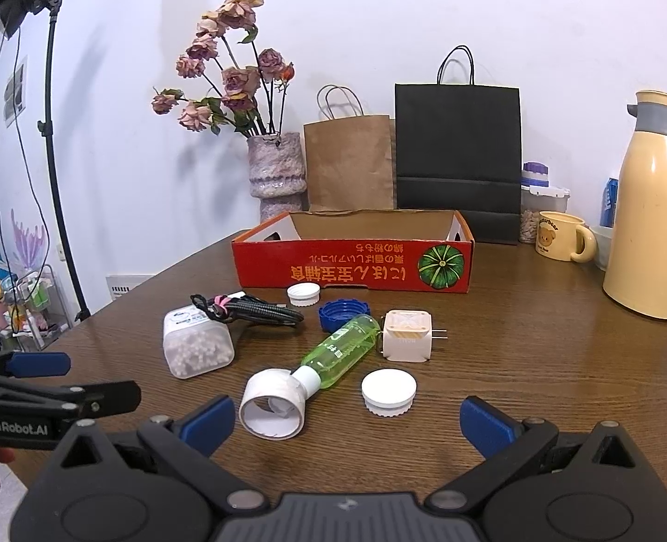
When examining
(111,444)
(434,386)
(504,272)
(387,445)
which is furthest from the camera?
(504,272)

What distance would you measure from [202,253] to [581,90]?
934 mm

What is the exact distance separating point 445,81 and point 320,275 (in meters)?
0.55

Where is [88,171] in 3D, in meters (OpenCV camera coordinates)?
(-0.964, -0.431, 1.080)

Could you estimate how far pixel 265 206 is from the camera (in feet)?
2.57

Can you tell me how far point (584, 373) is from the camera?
24.2 centimetres

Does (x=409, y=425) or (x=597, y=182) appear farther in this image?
(x=597, y=182)

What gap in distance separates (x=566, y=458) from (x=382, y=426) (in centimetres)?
16.9

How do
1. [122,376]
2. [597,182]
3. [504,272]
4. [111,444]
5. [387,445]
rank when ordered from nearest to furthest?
[111,444] < [387,445] < [122,376] < [504,272] < [597,182]

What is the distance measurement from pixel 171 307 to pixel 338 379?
299mm

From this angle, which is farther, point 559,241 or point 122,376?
point 559,241

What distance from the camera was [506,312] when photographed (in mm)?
365

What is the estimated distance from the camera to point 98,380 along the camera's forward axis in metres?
0.29

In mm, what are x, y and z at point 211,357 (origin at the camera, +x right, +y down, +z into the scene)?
(-112, 76, 294)

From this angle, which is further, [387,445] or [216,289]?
[216,289]

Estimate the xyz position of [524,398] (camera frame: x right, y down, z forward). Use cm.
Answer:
(15.1, 9.6, 22.8)

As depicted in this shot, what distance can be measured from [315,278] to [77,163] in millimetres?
1306

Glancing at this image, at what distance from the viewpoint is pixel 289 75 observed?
558mm

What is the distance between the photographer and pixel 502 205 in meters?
0.61

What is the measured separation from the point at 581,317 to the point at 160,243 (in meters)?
1.16

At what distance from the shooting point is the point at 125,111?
94.0 cm

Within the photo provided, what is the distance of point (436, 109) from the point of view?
0.60 metres

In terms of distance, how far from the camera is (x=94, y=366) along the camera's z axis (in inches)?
12.44
